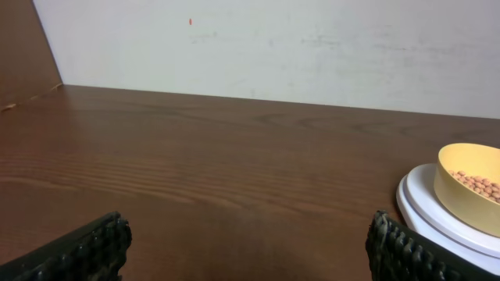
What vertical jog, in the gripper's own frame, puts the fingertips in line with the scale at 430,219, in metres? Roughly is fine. 0.12 m down
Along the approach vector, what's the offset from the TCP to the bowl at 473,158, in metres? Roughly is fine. 0.20 m
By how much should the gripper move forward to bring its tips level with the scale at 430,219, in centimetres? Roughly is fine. 14 cm
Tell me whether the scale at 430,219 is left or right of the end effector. right
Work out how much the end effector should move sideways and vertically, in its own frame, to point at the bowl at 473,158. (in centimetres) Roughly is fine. 27 cm to the right / 8 cm down
